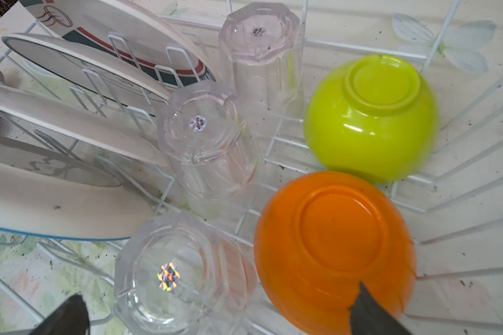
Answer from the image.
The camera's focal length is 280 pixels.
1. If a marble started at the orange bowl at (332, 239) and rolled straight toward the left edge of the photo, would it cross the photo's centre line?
yes
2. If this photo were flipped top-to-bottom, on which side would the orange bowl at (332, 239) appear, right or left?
right
